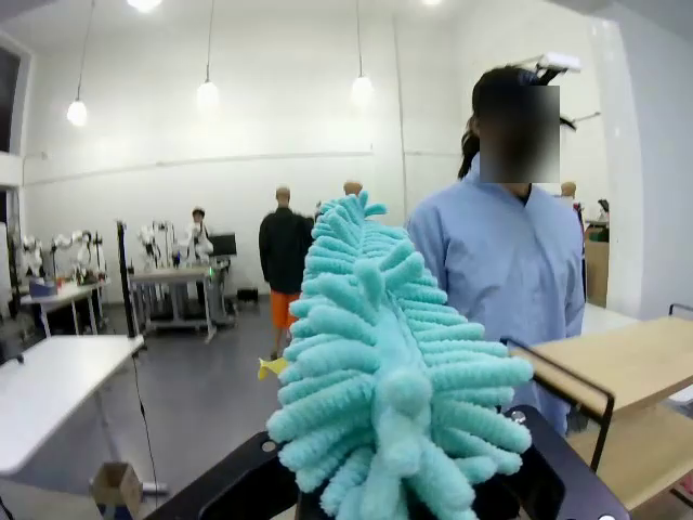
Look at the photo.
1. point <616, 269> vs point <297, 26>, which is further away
Point <297, 26>.
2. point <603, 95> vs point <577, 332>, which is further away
Point <603, 95>.
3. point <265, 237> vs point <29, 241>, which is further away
Point <29, 241>.
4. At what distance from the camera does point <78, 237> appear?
Roughly 4.11 m from the viewpoint.
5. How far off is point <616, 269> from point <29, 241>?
5.94 m
